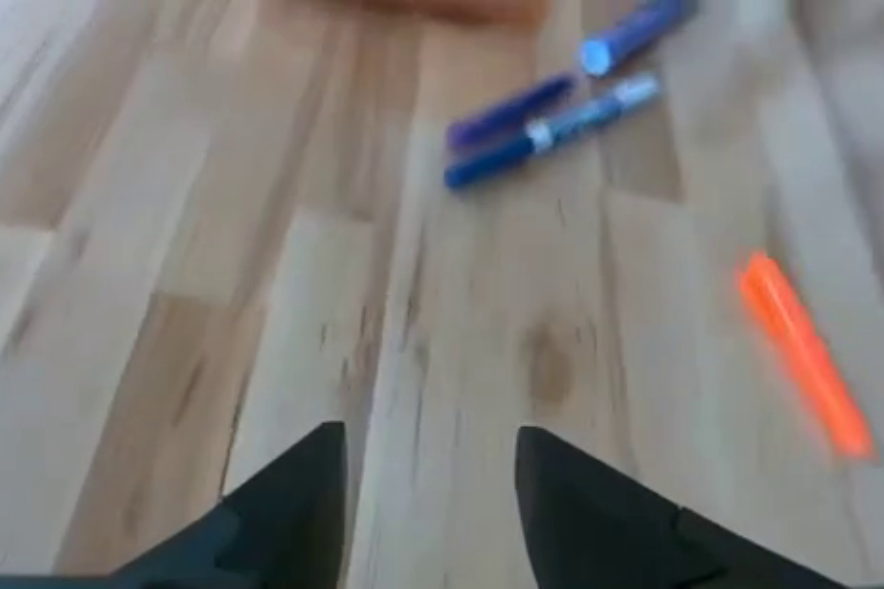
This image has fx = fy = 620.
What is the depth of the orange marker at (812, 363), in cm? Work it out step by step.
True size ≈ 8.7 cm
Edges: (748, 263), (869, 453)
Size in pixels = sqrt((869 - 748)^2 + (453 - 263)^2) = 225 px
Depth = focal length * true size / size in pixels = 620 * 8.7 / 225 = 24.0 cm
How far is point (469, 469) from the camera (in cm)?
21.5
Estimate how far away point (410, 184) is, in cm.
27.5
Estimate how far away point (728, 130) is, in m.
0.317
